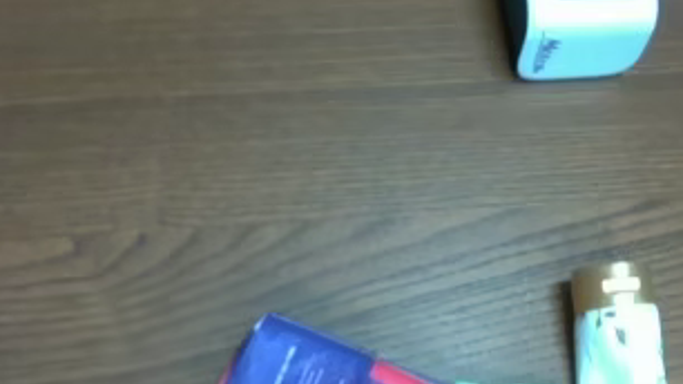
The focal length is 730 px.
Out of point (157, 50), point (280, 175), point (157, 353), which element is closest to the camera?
point (157, 353)

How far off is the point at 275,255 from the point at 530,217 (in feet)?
0.53

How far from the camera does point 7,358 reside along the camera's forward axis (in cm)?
42.0

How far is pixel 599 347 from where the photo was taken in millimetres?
393

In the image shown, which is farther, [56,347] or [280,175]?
[280,175]

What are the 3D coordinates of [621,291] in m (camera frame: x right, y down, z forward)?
(0.161, 0.057, 0.396)

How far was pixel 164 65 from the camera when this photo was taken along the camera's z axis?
491mm

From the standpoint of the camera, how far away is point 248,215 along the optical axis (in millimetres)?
454

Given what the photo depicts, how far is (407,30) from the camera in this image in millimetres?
508

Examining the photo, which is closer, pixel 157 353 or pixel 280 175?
pixel 157 353

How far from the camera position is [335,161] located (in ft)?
1.54

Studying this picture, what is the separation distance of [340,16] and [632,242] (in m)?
0.25

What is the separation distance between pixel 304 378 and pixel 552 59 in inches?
10.46

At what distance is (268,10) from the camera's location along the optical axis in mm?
510

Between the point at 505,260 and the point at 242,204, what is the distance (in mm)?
166

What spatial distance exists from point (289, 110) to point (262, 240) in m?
0.09

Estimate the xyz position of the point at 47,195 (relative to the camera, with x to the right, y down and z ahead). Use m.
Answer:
(-0.169, 0.003, 0.456)

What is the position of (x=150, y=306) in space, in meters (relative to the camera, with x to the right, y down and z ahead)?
(-0.107, 0.067, 0.432)

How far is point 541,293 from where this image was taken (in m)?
0.44

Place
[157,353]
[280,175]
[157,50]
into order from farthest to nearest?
[157,50] > [280,175] > [157,353]

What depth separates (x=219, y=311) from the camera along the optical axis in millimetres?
432

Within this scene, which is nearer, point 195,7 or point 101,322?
point 101,322

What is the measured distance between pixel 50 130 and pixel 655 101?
395 mm
